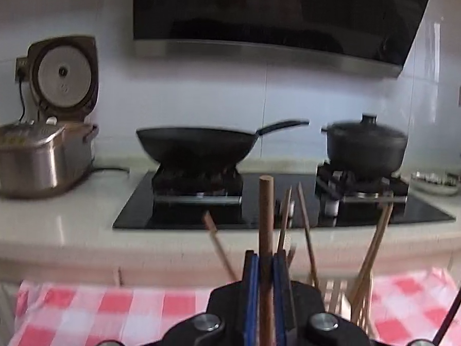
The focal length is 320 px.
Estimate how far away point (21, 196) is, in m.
0.621
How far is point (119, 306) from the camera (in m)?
0.469
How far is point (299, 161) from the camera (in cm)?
113.9
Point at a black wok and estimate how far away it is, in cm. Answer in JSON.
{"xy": [188, 149], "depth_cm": 67.7}
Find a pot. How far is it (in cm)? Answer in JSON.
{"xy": [369, 149], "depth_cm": 77.1}
